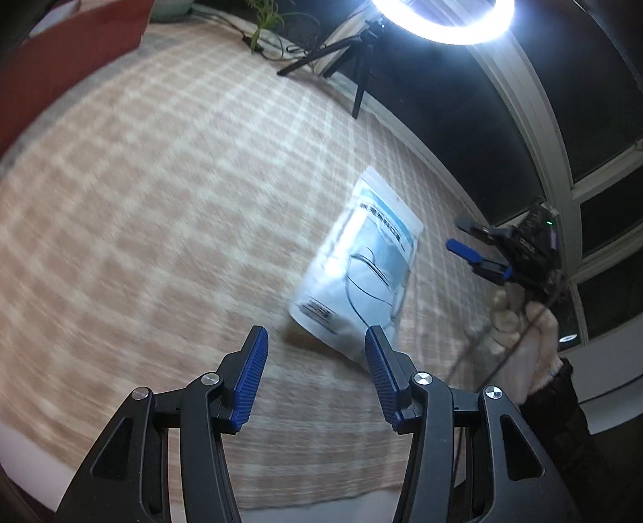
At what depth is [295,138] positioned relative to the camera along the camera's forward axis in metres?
0.284

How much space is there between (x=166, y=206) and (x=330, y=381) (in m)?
0.191

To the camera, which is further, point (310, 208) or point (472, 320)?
point (472, 320)

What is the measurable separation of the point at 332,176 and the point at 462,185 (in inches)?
25.23

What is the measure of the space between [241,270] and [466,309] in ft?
1.391

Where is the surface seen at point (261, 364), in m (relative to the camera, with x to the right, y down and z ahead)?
(-0.025, 0.043, 0.102)

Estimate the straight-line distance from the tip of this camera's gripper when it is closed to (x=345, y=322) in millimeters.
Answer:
69

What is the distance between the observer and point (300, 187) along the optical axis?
0.253 meters

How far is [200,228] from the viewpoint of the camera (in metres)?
0.172

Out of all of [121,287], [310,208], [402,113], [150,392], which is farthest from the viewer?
[402,113]

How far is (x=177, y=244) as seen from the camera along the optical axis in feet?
0.512

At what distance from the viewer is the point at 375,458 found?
182 mm

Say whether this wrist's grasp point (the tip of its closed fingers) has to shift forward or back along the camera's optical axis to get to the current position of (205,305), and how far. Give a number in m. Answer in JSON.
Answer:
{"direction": "forward", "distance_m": 0.024}

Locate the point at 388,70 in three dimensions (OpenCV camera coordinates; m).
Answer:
(0.172, -0.474, 0.436)

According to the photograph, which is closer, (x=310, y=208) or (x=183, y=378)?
(x=183, y=378)

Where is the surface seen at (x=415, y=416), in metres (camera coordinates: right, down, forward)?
(0.031, 0.046, 0.063)

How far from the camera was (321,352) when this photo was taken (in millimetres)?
195

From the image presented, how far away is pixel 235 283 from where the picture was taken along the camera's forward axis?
17.4 centimetres

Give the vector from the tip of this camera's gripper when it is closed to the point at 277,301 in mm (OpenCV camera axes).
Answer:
(-30, -9, 59)

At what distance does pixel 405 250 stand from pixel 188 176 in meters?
0.261

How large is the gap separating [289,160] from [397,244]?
6.30 inches

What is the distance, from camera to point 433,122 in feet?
1.750

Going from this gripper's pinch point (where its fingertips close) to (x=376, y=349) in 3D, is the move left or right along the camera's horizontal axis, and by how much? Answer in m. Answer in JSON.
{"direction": "right", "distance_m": 0.025}

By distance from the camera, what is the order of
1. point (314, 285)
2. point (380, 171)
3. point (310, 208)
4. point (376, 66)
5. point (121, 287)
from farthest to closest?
point (376, 66) > point (380, 171) > point (310, 208) > point (314, 285) > point (121, 287)

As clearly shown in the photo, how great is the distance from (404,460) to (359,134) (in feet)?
1.642

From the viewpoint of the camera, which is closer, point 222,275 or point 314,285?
point 222,275

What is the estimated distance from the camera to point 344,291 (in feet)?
0.668
